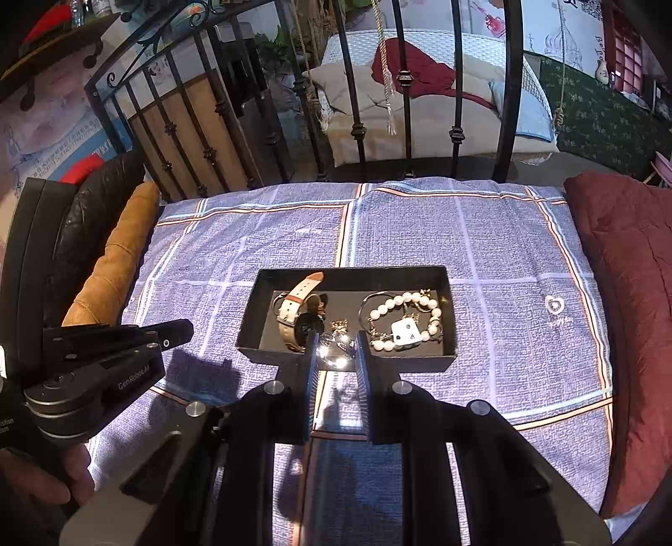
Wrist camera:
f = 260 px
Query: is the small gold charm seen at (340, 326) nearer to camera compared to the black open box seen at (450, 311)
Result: No.
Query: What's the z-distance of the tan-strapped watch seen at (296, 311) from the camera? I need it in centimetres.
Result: Roughly 21.9 centimetres.
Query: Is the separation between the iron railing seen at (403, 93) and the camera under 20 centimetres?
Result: No.
